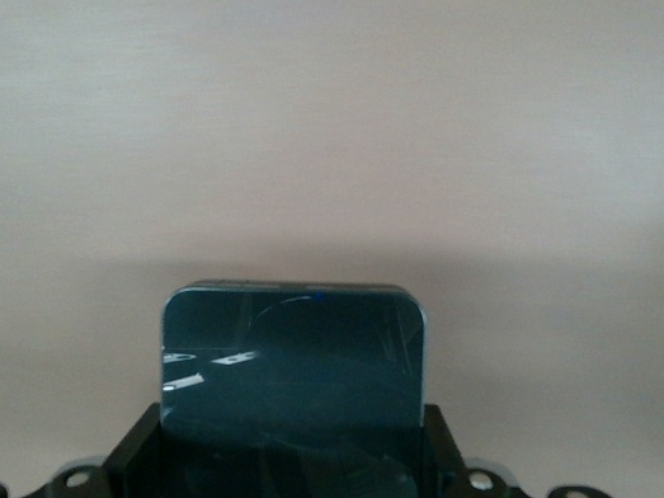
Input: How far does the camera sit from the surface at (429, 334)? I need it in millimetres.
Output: Around 224 millimetres.
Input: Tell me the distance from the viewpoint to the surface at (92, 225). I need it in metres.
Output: Depth: 0.203 metres.
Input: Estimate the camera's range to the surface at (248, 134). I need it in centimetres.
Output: Roughly 20.4 centimetres from the viewpoint.
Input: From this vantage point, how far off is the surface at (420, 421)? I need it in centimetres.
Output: The surface at (420, 421) sits about 13.9 centimetres away.
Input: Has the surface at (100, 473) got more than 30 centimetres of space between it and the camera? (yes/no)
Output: No
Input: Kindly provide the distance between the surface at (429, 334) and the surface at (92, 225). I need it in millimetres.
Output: Just about 154 millimetres.
